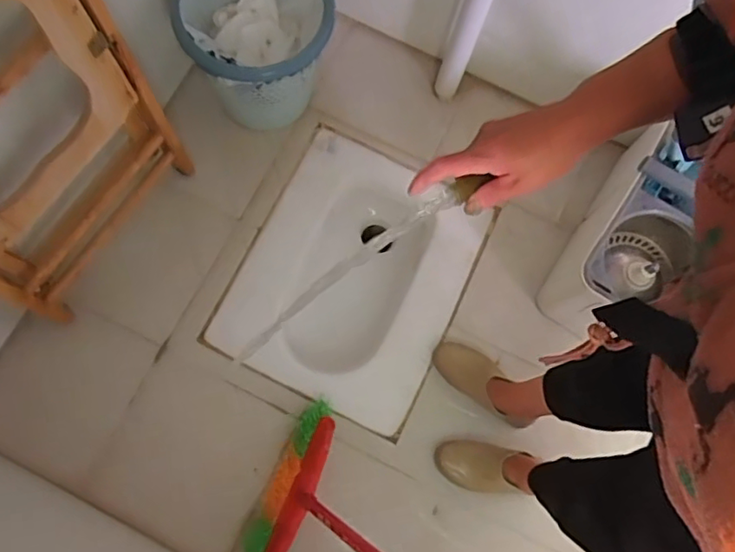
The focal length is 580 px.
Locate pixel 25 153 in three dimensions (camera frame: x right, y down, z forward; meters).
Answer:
(-0.540, -0.194, 0.900)

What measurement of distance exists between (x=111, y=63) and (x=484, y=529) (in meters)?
0.981

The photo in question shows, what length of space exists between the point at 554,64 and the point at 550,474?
753 millimetres

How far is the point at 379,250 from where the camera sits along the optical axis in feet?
4.361

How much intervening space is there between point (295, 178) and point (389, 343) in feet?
1.257

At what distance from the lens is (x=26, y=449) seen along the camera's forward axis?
0.988 m

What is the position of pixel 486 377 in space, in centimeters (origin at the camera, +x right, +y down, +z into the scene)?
(22.4, 19.0, 109.0)

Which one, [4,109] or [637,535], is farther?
[4,109]

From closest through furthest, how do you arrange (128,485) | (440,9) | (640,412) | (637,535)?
(637,535) < (640,412) < (128,485) < (440,9)

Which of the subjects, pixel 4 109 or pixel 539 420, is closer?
pixel 4 109

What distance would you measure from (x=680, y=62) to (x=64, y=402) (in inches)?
41.16

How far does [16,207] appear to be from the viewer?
0.797 metres

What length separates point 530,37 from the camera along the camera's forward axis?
3.552 feet

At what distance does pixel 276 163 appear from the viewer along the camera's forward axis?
1193 mm

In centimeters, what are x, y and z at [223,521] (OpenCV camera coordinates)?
(-25.8, 43.7, 102.5)

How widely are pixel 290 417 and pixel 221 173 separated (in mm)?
503

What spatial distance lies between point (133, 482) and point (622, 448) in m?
0.814

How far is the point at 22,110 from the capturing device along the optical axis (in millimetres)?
843

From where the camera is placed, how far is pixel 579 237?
1137 millimetres

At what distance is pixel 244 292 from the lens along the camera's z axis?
115.8cm

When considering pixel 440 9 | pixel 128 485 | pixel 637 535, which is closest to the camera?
pixel 637 535

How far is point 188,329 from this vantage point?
42.63 inches

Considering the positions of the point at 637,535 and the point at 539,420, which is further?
the point at 539,420
